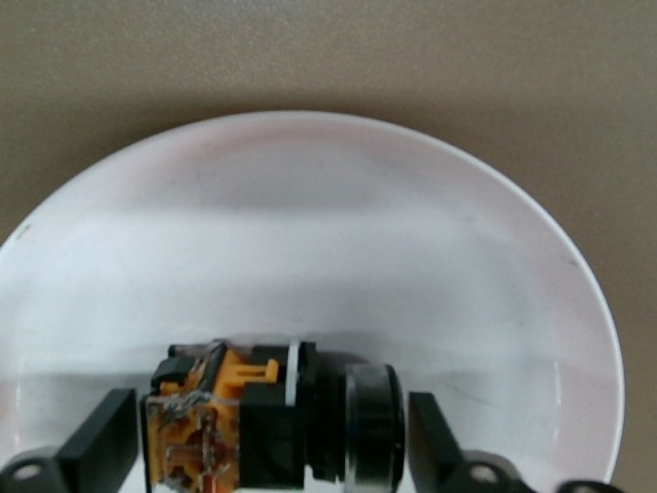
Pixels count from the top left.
What's the depth of pixel 145,59 in this frame?
13.0 centimeters.
Estimate the distance from the camera to the orange switch near 201,439.
13.3 centimeters.
distance camera pixel 563,79
13.9 centimeters.
What's the distance between the orange switch near 201,439 and pixel 607,327?
11.1 centimeters.
What's the camera depth reading for pixel 11,220?
14.0 centimeters.
I need to know if pixel 27,229 is closer than 6 centimeters to the camera.
No.
camera to pixel 549,279 distance pls
14.5 centimeters.
